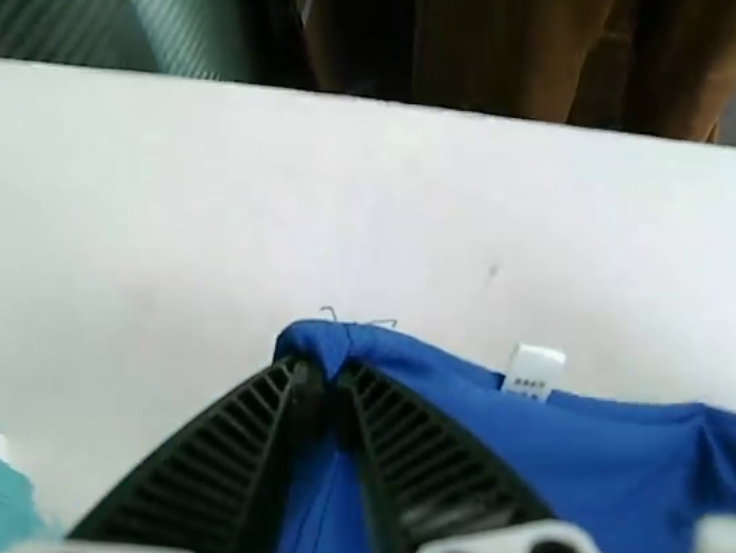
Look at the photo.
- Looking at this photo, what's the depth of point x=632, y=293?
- 34.7 cm or so.
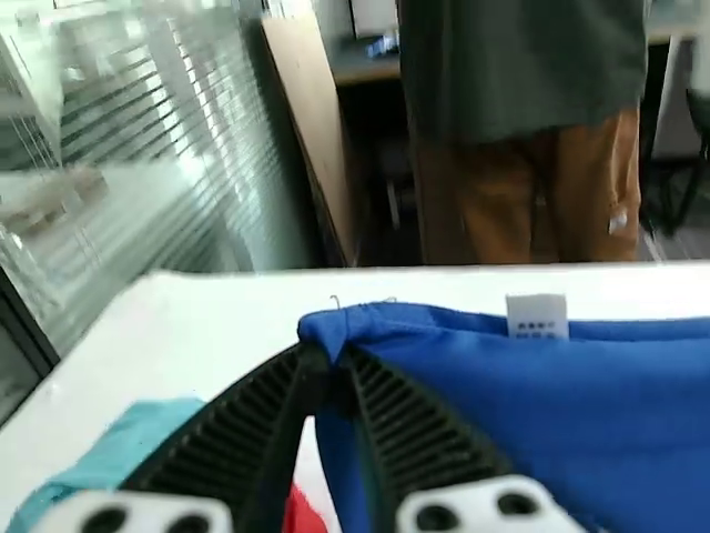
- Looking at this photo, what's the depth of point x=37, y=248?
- 71.6 cm or so.
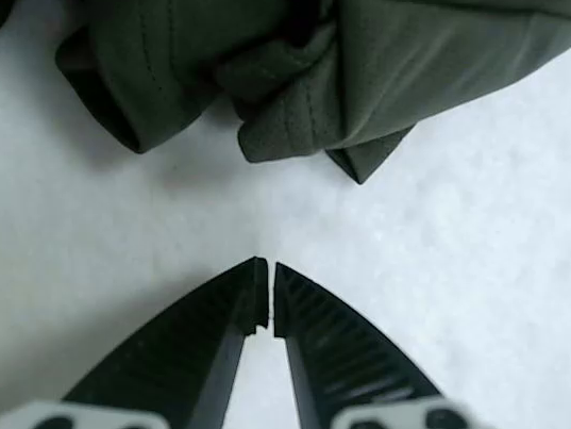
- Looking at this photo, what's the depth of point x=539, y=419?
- 14.2 cm or so.
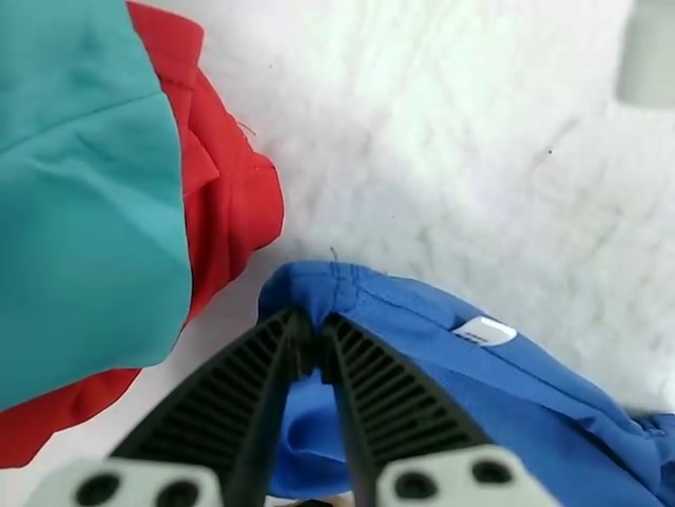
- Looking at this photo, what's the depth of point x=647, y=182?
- 19.1 cm or so.
